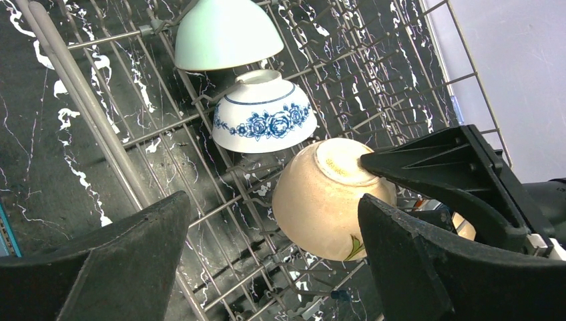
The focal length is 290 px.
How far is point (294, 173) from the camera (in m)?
0.24
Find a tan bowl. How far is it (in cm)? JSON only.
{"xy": [325, 183], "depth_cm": 22.5}
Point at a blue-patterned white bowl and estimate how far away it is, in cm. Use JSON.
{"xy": [264, 122], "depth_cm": 27.4}
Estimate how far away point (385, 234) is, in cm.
11.2
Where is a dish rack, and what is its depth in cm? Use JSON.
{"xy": [250, 277], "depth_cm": 37.8}
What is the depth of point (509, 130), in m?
0.64
